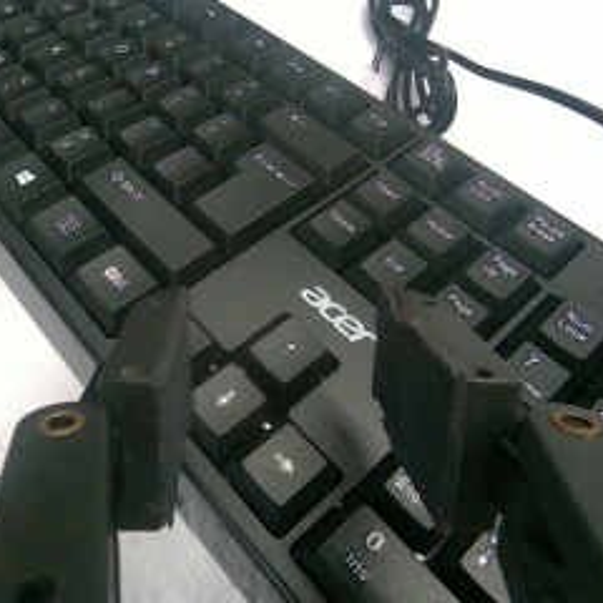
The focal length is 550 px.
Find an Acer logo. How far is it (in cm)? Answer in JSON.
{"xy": [347, 325], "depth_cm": 13.6}
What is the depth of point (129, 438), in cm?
7.2
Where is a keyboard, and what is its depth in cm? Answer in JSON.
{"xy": [164, 157], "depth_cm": 16.7}
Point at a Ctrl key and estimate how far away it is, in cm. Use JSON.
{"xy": [111, 282], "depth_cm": 13.9}
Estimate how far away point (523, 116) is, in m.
0.216
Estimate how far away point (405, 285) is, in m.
0.139
